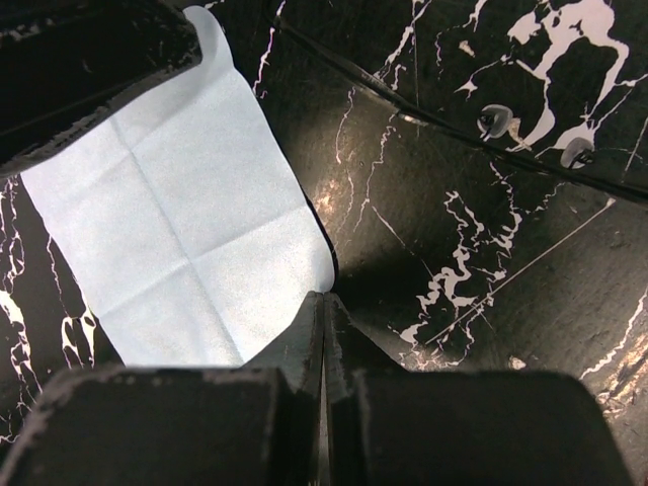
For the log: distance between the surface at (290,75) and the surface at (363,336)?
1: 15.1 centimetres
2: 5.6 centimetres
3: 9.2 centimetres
3

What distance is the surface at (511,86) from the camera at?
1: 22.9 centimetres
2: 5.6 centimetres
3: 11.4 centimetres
3

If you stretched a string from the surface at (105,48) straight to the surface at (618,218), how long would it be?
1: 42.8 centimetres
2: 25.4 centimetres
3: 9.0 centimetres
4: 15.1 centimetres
4

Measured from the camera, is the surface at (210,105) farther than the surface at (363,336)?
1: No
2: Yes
2

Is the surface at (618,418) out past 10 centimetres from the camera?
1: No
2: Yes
2

